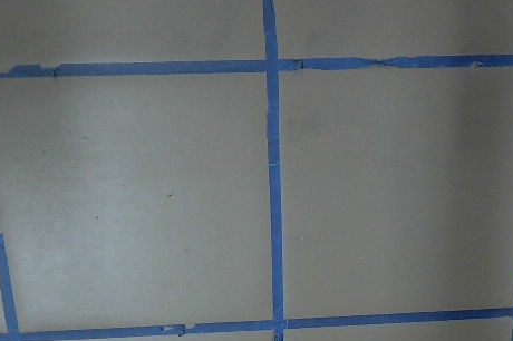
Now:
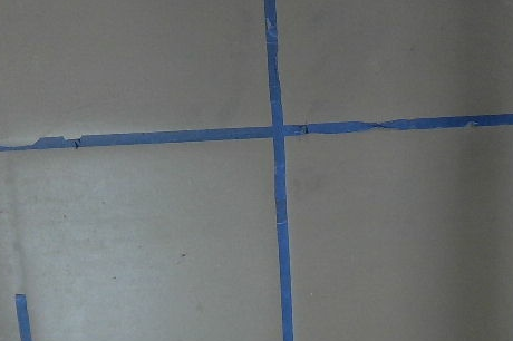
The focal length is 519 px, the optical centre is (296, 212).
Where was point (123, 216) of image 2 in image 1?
[105, 153]
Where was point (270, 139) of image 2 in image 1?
[263, 74]
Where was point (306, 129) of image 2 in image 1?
[301, 64]
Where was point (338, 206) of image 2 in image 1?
[333, 148]
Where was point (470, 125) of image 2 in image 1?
[474, 65]
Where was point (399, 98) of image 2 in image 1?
[402, 33]
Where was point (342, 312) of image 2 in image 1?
[334, 258]
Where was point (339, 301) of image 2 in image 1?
[331, 247]
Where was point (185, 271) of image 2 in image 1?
[172, 212]
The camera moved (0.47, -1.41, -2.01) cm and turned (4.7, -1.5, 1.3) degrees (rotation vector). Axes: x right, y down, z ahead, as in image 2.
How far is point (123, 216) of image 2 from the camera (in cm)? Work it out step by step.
Same point in image 1: (105, 153)
Lens distortion: small
Corrected for the turn = (105, 153) rotated by (-4.7, 1.5, -1.3) degrees = (121, 200)
Disparity in y = 200 − 216 = -16 px
Pixels from centre = 200 − 212 = -12 px
Depth = (focal length × move down − pixels from centre × move ahead) ÷ disparity = (519 × (-1.41) − (-12) × (-2.01)) ÷ (-16) = (-731.79 − 24.12) ÷ (-16) = -755.91 ÷ (-16) = 47.2 cm
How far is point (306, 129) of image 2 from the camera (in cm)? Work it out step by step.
Same point in image 1: (301, 64)
Lens distortion: small
Corrected for the turn = (301, 64) rotated by (-4.7, 1.5, -1.3) degrees = (312, 109)
Disparity in y = 109 − 129 = -20 px
Pixels from centre = 109 − 212 = -103 px
Depth = (focal length × move down − pixels from centre × move ahead) ÷ disparity = (519 × (-1.41) − (-103) × (-2.01)) ÷ (-20) = (-731.79 − 207.03) ÷ (-20) = -938.82 ÷ (-20) = 46.9 cm
